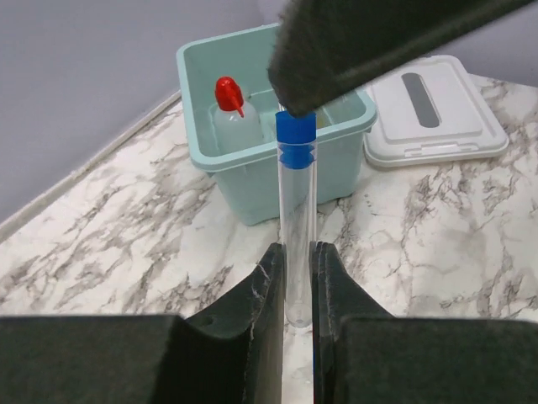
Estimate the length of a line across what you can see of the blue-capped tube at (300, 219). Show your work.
Actual span ≈ 1.2 cm
Endpoints: (280, 219), (315, 219)
Span in pixels = 315 − 280 = 35 px
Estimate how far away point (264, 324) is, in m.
0.075
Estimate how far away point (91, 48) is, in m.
0.570
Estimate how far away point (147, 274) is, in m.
0.466
